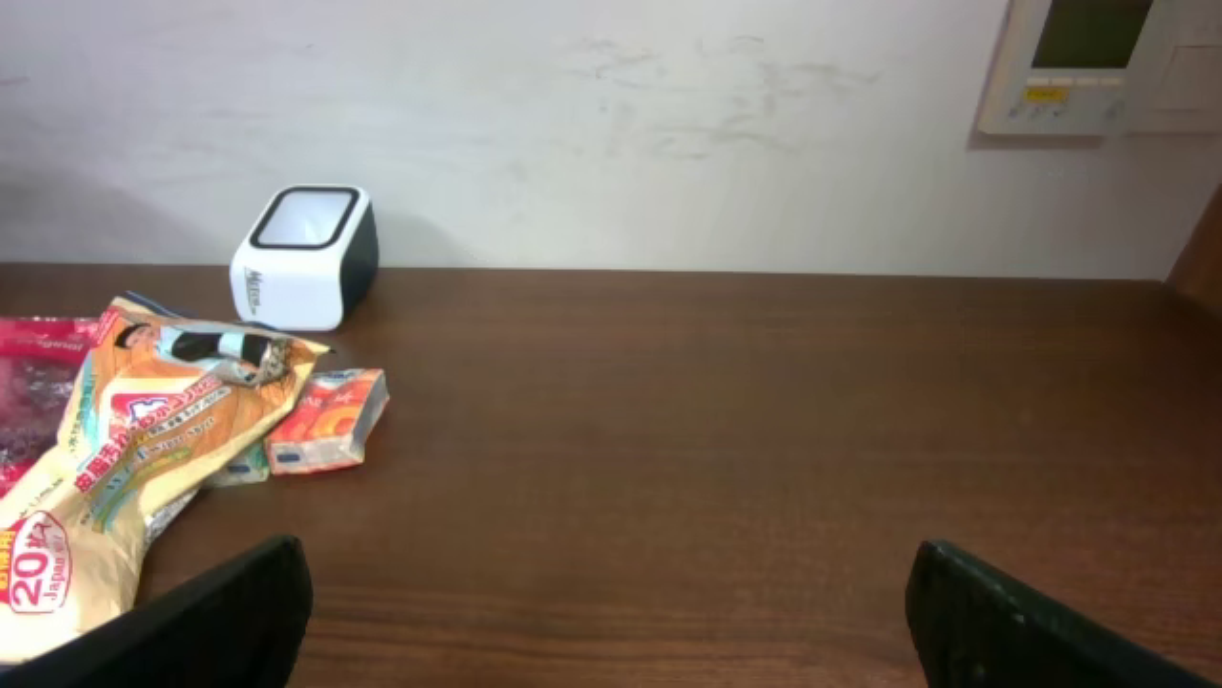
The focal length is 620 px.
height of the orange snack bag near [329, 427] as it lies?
Approximately 0.032 m.
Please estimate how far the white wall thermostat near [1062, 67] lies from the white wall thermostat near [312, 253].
Approximately 0.661 m.
